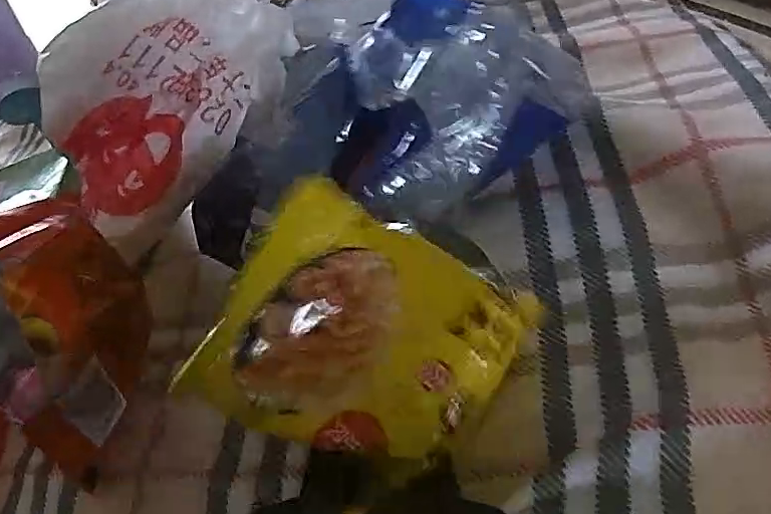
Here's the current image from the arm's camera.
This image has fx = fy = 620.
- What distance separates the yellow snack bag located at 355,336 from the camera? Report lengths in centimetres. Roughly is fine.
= 10
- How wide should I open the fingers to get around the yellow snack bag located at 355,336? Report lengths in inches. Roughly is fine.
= 2
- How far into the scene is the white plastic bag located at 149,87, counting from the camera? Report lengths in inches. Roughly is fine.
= 6
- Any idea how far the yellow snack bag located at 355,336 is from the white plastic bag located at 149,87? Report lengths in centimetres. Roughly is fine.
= 9
